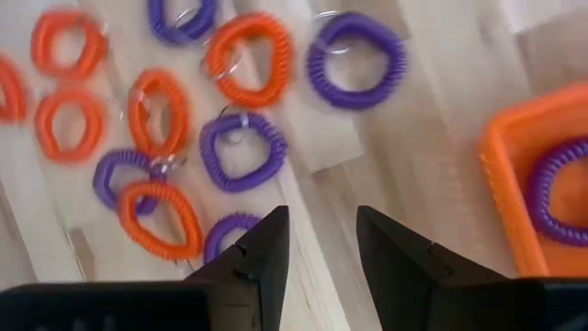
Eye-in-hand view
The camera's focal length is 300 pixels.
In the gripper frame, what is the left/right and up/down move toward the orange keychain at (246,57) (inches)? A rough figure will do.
left: 2, up: 2
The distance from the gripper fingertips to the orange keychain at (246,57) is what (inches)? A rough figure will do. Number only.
5
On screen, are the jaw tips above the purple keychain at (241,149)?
no
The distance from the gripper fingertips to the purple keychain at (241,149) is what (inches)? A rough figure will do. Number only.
4
